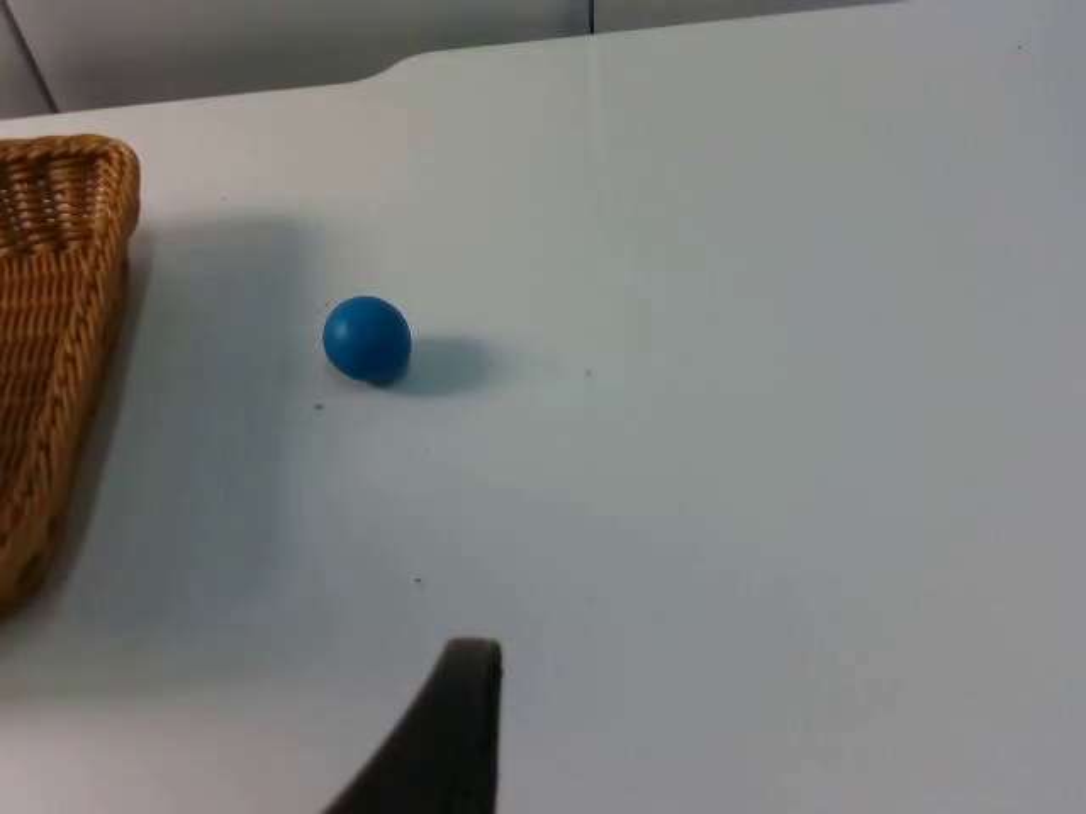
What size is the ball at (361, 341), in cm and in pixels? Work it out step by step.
Real size ~ 4.2 cm
Opposite edges: (323, 341), (411, 341)
Apparent size = 411 - 323 = 88 px
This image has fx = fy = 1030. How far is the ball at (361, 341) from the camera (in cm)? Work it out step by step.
Distance = focal length * real size / apparent size = 1030 * 4.2 / 88 = 49.2 cm
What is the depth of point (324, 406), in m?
0.515
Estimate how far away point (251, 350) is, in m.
0.545
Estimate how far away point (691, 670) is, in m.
0.408
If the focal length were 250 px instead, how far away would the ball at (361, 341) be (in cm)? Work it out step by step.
Distance = focal length * real size / apparent size = 250 * 4.2 / 88 = 11.9 cm
